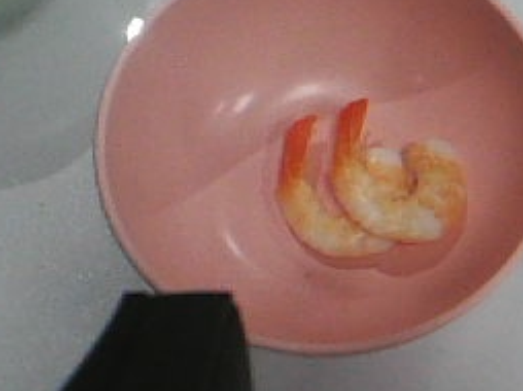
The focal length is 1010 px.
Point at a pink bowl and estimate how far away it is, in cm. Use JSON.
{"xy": [299, 27], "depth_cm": 34.8}
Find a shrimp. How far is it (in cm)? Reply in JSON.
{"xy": [416, 210], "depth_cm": 32.9}
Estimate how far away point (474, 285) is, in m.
0.292
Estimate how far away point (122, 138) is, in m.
0.304
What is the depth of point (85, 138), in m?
0.360
